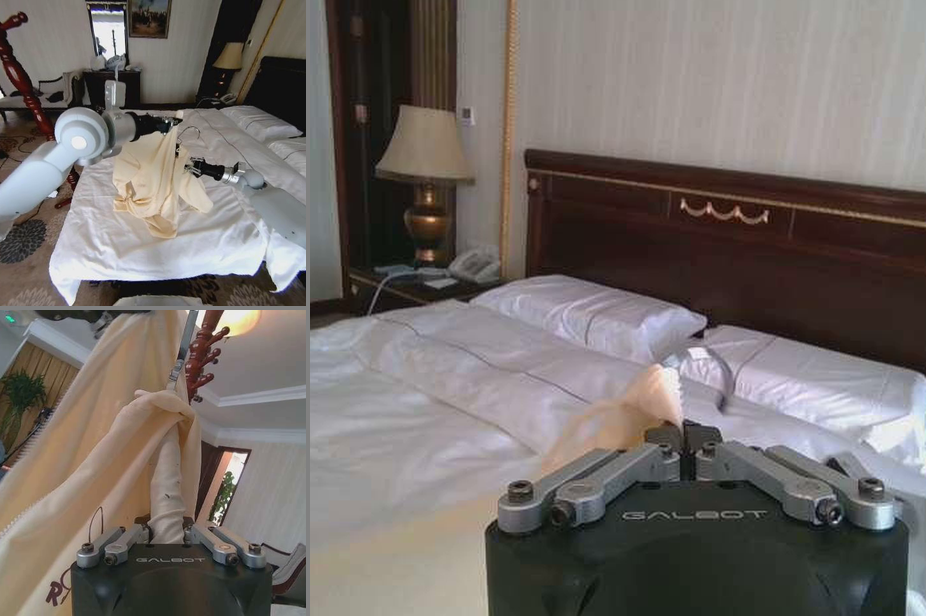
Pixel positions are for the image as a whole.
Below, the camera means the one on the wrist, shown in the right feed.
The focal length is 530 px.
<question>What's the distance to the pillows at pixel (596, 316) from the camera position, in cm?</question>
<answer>approx. 184.9 centimetres</answer>
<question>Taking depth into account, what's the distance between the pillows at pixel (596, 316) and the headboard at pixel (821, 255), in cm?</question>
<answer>approx. 78.6 centimetres</answer>
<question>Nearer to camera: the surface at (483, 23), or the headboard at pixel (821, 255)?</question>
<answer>the headboard at pixel (821, 255)</answer>
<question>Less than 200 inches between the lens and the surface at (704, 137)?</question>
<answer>yes</answer>
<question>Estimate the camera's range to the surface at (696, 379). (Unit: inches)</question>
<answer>approx. 58.1 inches</answer>
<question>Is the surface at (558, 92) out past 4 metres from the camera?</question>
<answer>no</answer>
